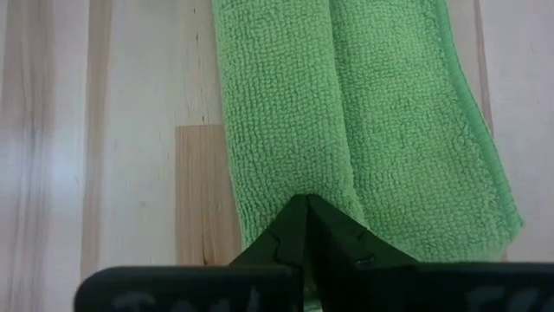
tool tip to the cloth near x=294, y=152, in tool frame left: 0.5 cm, up: 2.2 cm and back: 0.1 cm
